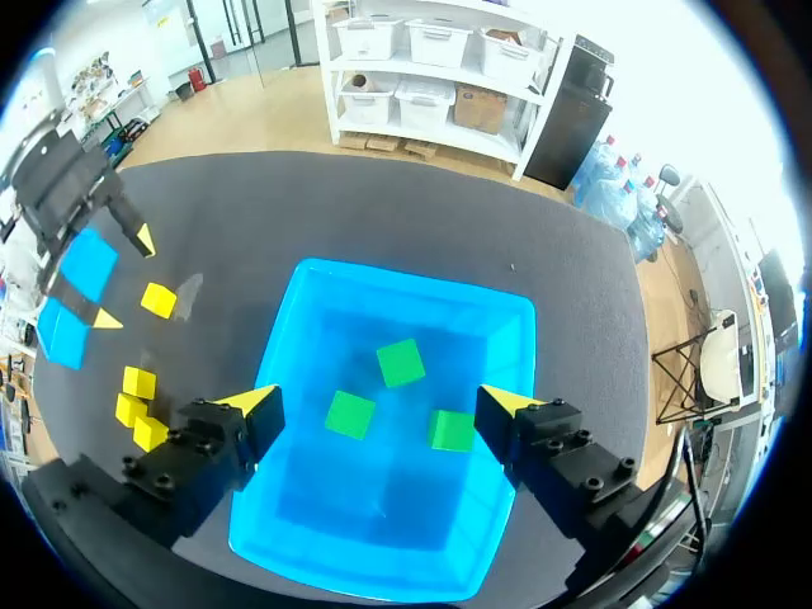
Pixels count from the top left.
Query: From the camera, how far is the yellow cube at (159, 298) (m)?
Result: Estimated at 0.217 metres.
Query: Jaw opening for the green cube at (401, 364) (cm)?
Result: 2.8 centimetres wide.
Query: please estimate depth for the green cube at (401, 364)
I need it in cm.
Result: It's roughly 18.6 centimetres from the lens.
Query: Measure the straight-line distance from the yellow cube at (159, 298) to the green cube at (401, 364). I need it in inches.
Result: Somewhere around 10.7 inches.
